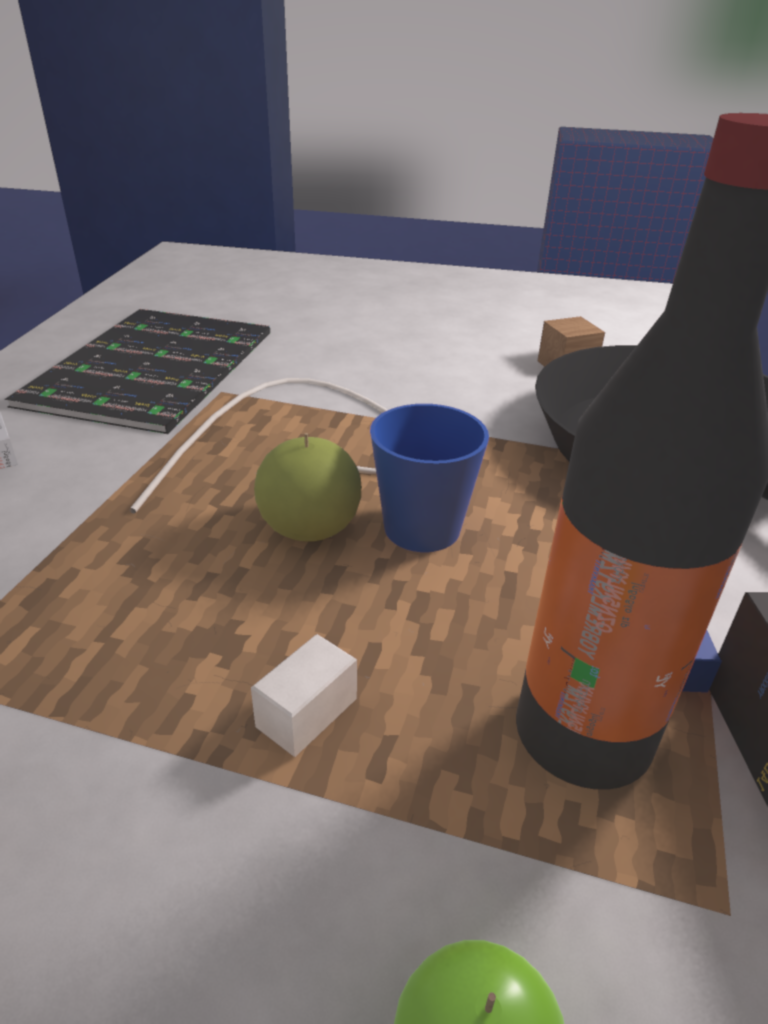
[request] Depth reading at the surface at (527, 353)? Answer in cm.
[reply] 81.2 centimeters
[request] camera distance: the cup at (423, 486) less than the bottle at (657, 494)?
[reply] no
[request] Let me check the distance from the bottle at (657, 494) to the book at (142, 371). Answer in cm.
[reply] 59.2 centimeters
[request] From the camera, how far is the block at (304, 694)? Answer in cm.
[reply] 37.2 centimeters
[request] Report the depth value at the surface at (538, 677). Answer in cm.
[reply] 36.0 centimeters
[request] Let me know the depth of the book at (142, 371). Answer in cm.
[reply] 72.8 centimeters
